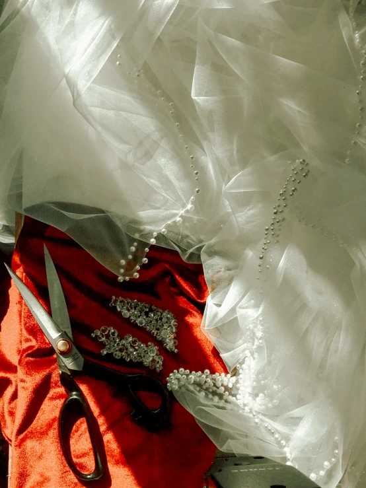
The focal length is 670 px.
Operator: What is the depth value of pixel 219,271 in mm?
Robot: about 695 millimetres
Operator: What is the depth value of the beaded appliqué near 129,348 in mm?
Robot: about 719 millimetres
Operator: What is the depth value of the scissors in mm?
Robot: about 700 millimetres
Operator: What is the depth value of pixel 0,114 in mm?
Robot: about 664 millimetres
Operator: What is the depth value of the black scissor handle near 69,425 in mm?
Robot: about 694 millimetres
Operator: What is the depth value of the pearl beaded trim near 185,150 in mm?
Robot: about 658 millimetres
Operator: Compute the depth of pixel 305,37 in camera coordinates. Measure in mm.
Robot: about 631 millimetres
